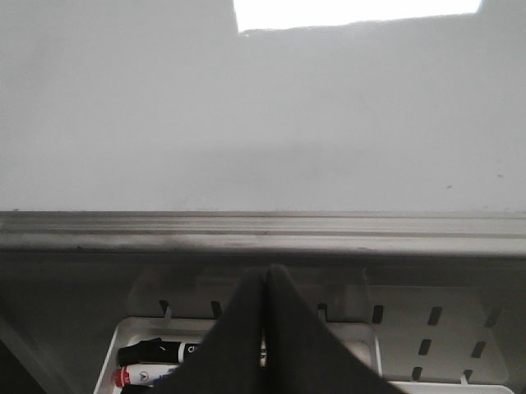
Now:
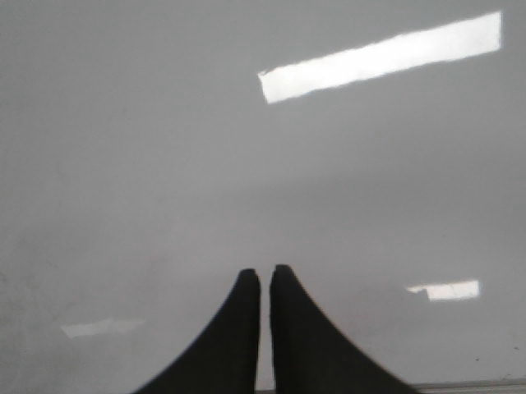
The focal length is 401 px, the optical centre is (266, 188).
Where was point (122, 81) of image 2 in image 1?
out of view
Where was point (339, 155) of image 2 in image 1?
out of view
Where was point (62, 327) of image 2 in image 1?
out of view
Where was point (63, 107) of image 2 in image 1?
out of view
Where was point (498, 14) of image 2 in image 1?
out of view
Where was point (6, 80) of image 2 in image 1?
out of view
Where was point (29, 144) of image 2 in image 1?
out of view
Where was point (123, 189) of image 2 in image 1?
out of view
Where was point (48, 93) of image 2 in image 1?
out of view
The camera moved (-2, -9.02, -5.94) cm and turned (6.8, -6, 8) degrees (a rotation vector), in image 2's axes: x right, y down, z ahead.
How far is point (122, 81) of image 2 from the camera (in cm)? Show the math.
In image 1: out of view, so can't triangulate
Depth by eye: about 32.3 cm
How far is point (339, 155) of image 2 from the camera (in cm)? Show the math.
In image 1: out of view, so can't triangulate
Depth by eye: about 27.9 cm
